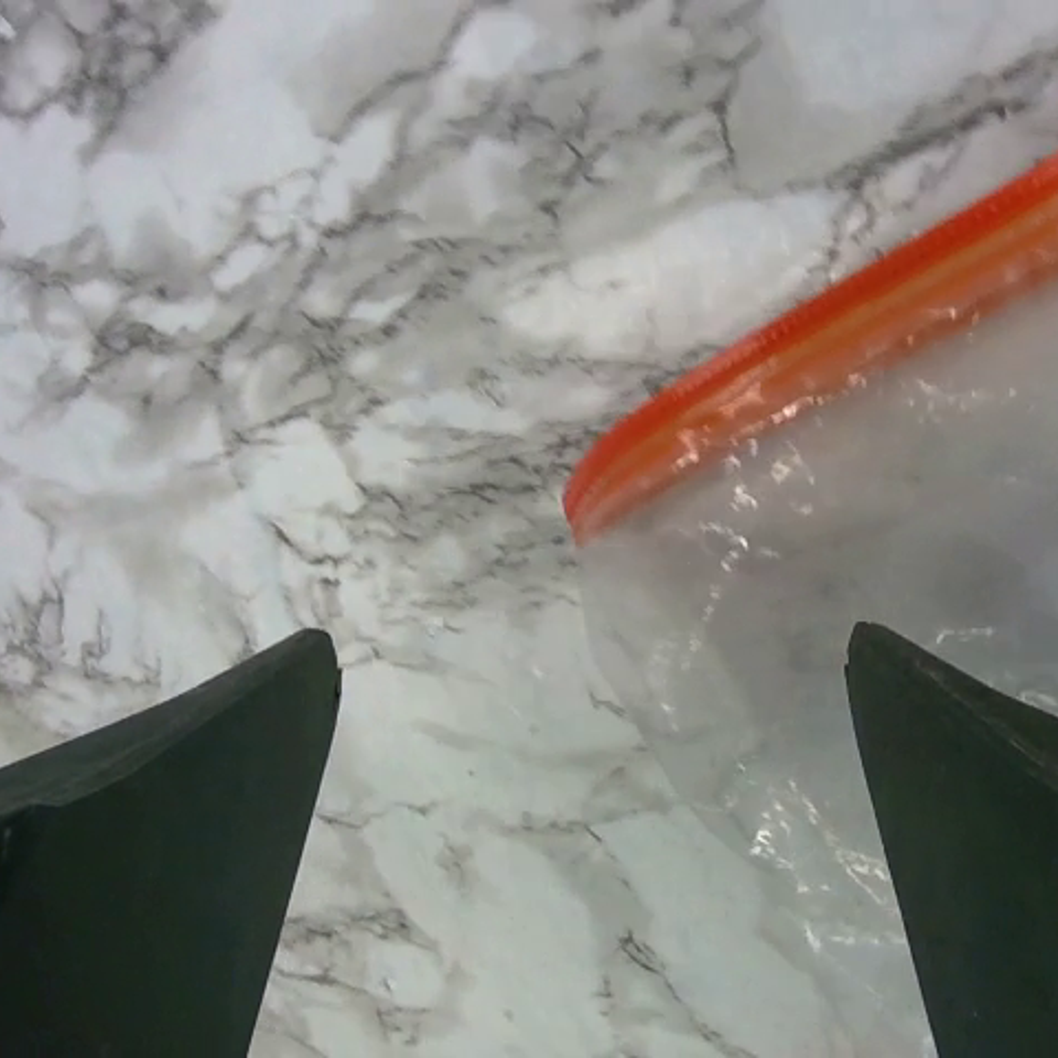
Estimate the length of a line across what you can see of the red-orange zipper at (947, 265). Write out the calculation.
Real span ~ 1.7 cm
Edges: (927, 232), (978, 317)
Span in pixels = sqrt((978 - 927)**2 + (317 - 232)**2) = 99 px
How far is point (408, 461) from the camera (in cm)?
22.1
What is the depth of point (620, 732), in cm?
21.2
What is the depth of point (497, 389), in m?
0.202
